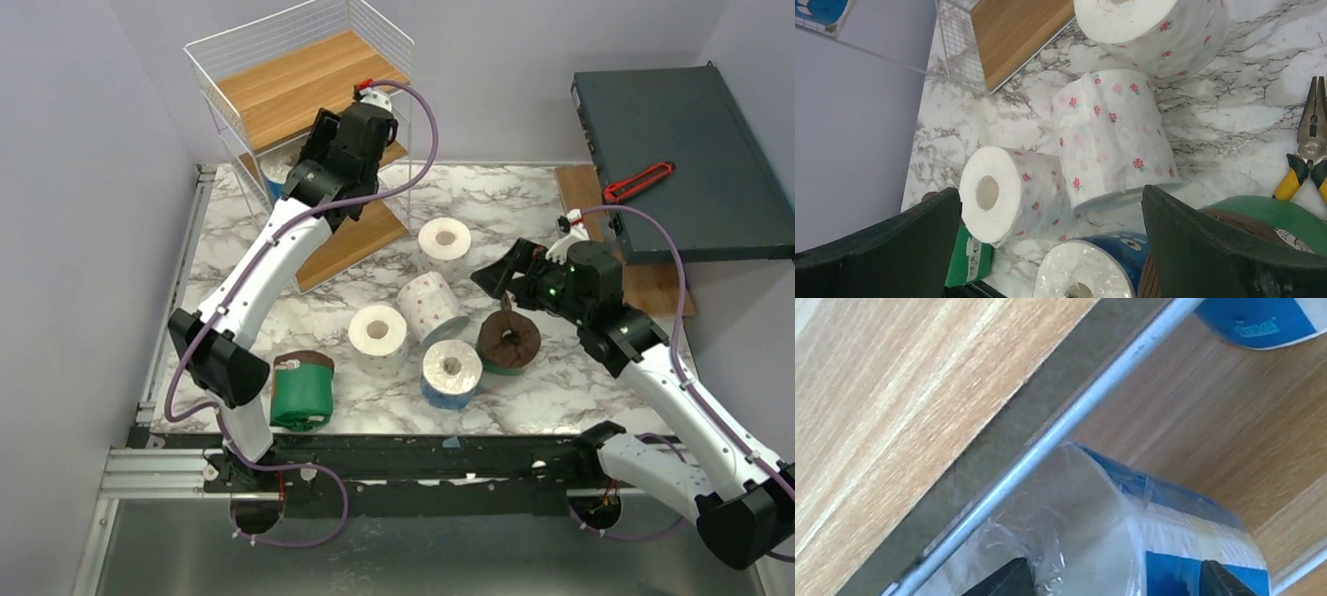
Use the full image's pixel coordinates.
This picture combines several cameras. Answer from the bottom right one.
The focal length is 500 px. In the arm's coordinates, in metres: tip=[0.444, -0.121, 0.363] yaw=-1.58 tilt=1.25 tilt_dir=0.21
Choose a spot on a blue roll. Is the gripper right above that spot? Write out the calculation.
Blue roll: at (1173, 548)
Going straight down, the gripper lands at: (1115, 572)
Gap right in the image ≈ 0.019 m
Gap up in the image ≈ 0.005 m
Image right, in the arm's axes = (cos(yaw), sin(yaw)) = (cos(-1.58), sin(-1.58)) = (-0.009, -1.000)
Image up, in the arm's axes = (-sin(yaw), cos(yaw)) = (1.000, -0.009)
Move = gap right · image right + gap up · image up = 0.019 · (-0.009, -1.000) + 0.005 · (1.000, -0.009) = (0.005, -0.019) m
Goal = tip + move = (0.444, -0.121) + (0.005, -0.019) = (0.449, -0.140) m
Distance to move = √(0.005² + (-0.019)²) = 0.01965 m
Lined up (within 0.02 m)? 0.01965 < 0.02, so yes
